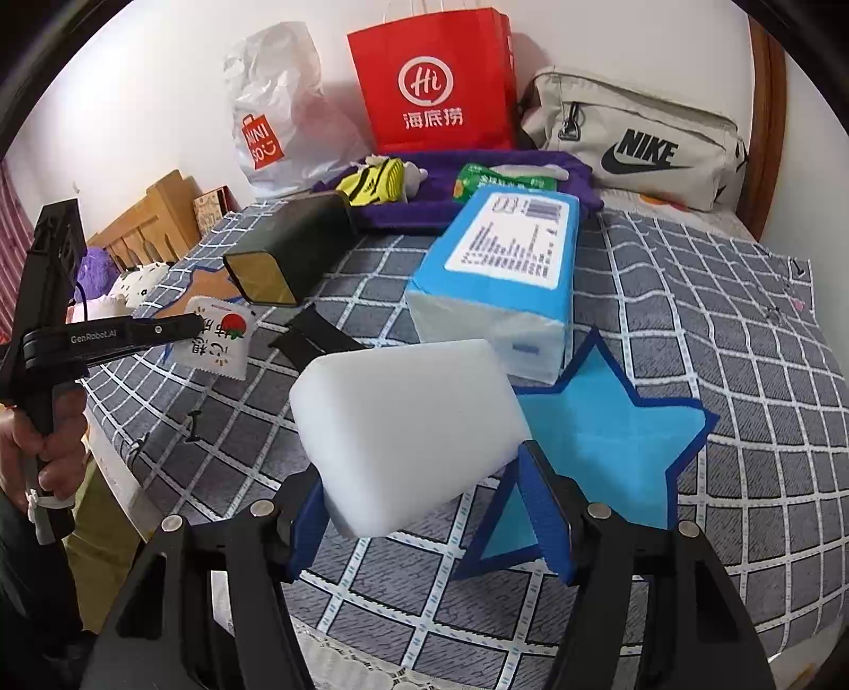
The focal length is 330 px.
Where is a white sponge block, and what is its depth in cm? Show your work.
Pixel: (399, 430)
Opposite edges: (380, 348), (442, 503)
Size in pixels = sqrt((442 - 380)^2 + (503 - 348)^2) = 167 px
Physical size: about 5.4 cm
Distance from the camera = focal length * physical size / size in pixels = 330 * 5.4 / 167 = 10.7 cm
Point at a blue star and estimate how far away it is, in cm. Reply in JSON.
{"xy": [626, 446], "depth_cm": 15.0}
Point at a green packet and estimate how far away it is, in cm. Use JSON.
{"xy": [473, 175], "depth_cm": 33.6}
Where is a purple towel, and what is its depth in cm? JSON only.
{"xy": [431, 212], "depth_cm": 29.6}
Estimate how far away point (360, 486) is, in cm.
8.6
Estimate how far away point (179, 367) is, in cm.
25.1
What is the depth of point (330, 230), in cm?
29.0
